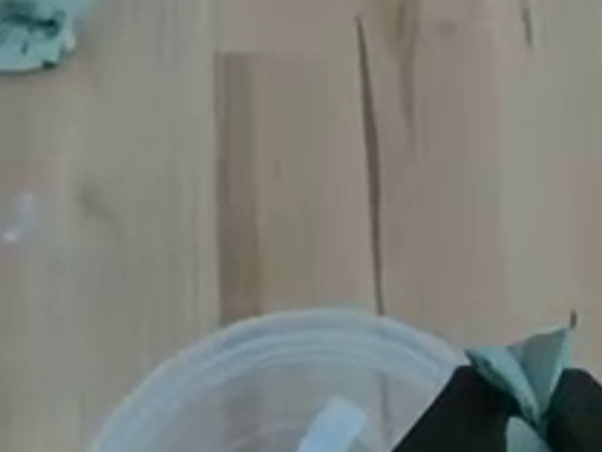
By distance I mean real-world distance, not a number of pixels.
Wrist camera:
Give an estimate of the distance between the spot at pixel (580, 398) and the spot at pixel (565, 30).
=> Roughly 9.1 inches.
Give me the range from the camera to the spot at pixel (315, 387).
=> About 10.2 inches.
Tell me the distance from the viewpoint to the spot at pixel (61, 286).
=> Roughly 10.3 inches.
